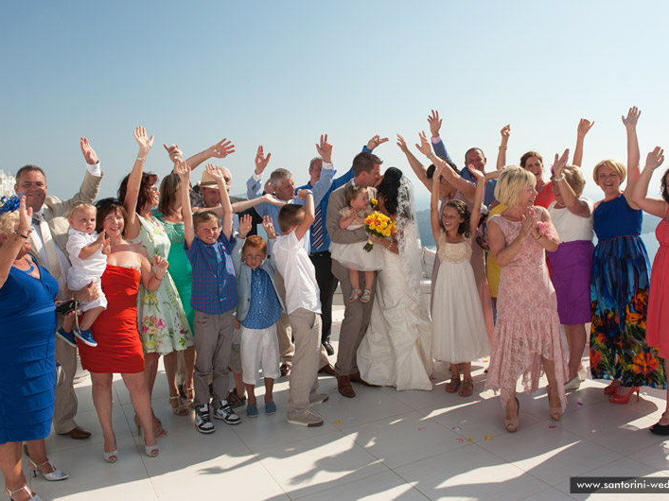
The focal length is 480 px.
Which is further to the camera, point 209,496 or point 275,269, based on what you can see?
point 275,269

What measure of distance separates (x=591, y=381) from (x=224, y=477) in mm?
3489

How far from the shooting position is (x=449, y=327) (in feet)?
14.0

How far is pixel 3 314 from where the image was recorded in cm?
267

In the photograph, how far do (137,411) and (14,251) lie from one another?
1393mm

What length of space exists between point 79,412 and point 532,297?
3884 mm

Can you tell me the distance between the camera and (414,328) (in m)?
4.45

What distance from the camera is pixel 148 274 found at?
11.4 feet

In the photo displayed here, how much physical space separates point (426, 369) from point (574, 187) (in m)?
2.12

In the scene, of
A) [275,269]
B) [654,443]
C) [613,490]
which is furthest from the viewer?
[275,269]

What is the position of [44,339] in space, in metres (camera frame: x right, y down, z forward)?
(-1.68, 0.52, 2.83)

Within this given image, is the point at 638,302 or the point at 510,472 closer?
the point at 510,472

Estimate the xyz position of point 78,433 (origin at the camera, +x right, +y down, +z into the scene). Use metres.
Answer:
(-1.93, 1.38, 3.66)

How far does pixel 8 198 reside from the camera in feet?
8.89

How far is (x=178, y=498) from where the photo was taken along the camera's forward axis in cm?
280

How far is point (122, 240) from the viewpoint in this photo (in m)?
3.45

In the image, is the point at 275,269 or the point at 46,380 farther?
the point at 275,269

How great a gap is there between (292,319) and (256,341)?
35 centimetres

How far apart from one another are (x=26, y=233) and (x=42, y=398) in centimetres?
99

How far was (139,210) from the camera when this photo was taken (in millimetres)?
3715

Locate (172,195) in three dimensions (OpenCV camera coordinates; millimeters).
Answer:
(-1280, -438, 3830)

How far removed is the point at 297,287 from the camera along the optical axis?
3782 millimetres

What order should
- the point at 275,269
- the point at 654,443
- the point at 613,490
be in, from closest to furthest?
the point at 613,490
the point at 654,443
the point at 275,269
